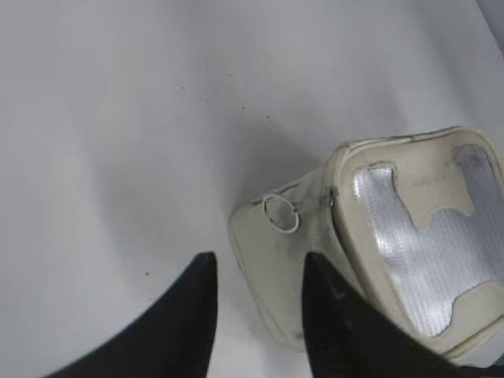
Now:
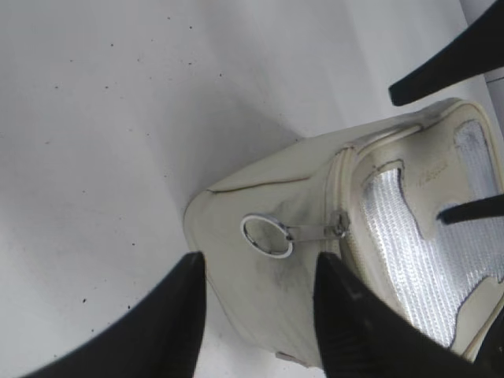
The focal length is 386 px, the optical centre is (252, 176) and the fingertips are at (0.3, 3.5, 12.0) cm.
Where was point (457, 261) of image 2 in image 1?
[453, 256]
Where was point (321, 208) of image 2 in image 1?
[320, 186]
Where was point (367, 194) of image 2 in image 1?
[359, 182]
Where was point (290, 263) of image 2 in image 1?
[298, 236]
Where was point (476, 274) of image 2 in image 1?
[476, 274]
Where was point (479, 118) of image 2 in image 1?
[483, 144]
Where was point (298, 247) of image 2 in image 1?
[303, 220]
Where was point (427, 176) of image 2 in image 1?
[422, 181]
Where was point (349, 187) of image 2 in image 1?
[340, 170]
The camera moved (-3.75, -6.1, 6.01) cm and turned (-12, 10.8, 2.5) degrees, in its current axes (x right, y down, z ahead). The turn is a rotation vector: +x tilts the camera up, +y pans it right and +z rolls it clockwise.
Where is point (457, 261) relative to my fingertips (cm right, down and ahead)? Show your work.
Match in image 1: (453, 256)
Lens distortion: small
With the camera's turn undone = (453, 256) rotated by (12, -10.8, -2.5) degrees = (366, 165)
Shift in y = 165 − 261 = -96 px
Pixels from centre = 165 − 176 = -11 px
Depth = (focal length × move down − pixels from centre × move ahead) ÷ shift = (386 × (-6.1) − (-11) × 6.01) ÷ (-96) = (-2354.6 − (-66.11)) ÷ (-96) = -2288.49 ÷ (-96) = 23.8 cm
Right of the camera = (x − centre x) × depth ÷ focal length = (457 − 252) × 23.8 ÷ 386 = 12.6 cm
Down from the camera = (y − centre y) × depth ÷ focal length = (261 − 176) × 23.8 ÷ 386 = 5.2 cm
Offset = (right, down, depth) − fingertips = (12.6, 5.2, 23.8) − (0.3, 3.5, 12.0) = (12.3, 1.7, 11.8) cm
Between the fingers? no
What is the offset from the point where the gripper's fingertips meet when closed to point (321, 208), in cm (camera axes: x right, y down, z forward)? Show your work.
Match in image 1: (320, 186)
Lens distortion: small
With the camera's turn undone = (320, 186) rotated by (12, -10.8, -2.5) degrees = (245, 103)
Shift in y = 103 − 208 = -105 px
Pixels from centre = 103 − 176 = -73 px
Depth = (focal length × move down − pixels from centre × move ahead) ÷ shift = (386 × (-6.1) − (-73) × 6.01) ÷ (-105) = (-2354.6 − (-438.73)) ÷ (-105) = -1915.87 ÷ (-105) = 18.2 cm
Right of the camera = (x − centre x) × depth ÷ focal length = (321 − 252) × 18.2 ÷ 386 = 3.3 cm
Down from the camera = (y − centre y) × depth ÷ focal length = (208 − 176) × 18.2 ÷ 386 = 1.5 cm
Offset = (right, down, depth) − fingertips = (3.3, 1.5, 18.2) − (0.3, 3.5, 12.0) = (3.0, -2.0, 6.2) cm
Between the fingers? no
